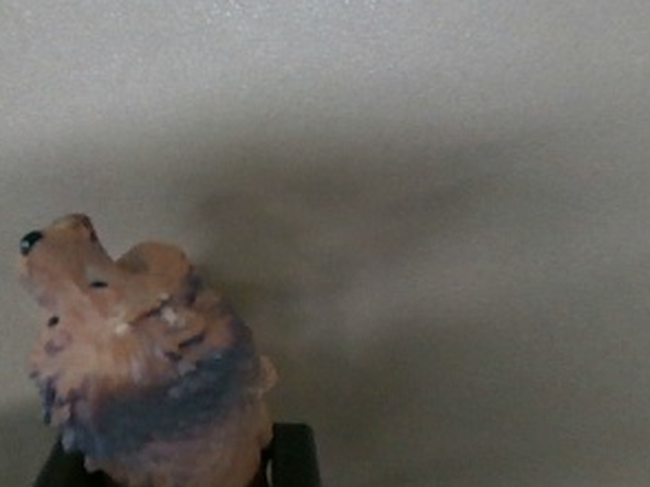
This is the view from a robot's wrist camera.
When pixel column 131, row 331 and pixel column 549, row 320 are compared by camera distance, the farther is pixel column 549, row 320.
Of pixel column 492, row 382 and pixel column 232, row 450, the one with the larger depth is pixel column 492, row 382.
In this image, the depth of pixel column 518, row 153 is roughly nineteen centimetres.
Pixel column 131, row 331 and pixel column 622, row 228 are twelve centimetres apart.
